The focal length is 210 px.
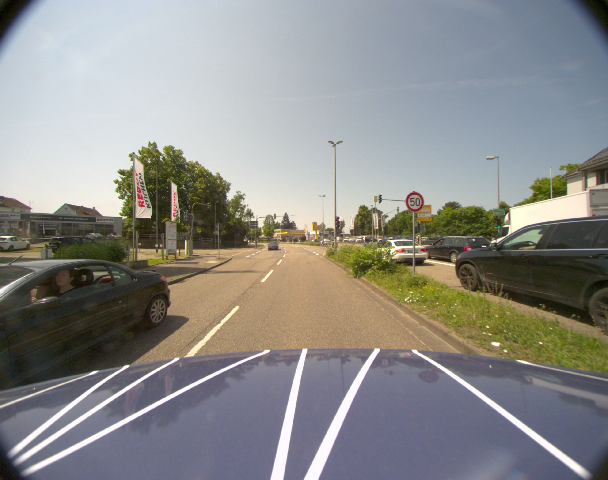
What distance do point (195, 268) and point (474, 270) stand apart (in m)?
12.9

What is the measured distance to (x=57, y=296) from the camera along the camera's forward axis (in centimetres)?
281

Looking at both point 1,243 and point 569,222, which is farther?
point 1,243

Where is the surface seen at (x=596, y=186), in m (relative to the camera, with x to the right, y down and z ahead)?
(26.87, -5.18, 19.67)

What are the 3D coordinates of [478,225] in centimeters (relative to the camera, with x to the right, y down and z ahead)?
(3896, -374, 4787)

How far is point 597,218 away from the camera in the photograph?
350 inches

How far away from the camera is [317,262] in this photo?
14.8m

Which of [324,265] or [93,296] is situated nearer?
[93,296]

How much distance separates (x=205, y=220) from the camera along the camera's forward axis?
45.0 meters

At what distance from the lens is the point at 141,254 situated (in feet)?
71.3

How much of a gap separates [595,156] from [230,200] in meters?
61.1

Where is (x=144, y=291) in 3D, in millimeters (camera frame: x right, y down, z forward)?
(-2839, 875, 3768)

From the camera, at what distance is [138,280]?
3807mm

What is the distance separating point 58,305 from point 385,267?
25.1 ft

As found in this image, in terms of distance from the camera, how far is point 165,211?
40047mm

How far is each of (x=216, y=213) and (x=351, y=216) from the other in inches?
1420

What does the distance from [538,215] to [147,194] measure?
954 inches

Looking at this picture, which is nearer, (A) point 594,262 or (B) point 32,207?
(A) point 594,262

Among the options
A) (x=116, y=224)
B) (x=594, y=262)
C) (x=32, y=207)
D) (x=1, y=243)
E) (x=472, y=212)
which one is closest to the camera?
(x=594, y=262)

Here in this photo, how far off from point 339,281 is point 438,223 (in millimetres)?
56113

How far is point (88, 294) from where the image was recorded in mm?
3069

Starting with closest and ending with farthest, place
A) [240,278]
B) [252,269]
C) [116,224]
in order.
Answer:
[240,278]
[252,269]
[116,224]

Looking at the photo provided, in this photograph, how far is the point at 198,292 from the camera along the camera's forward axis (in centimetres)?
718
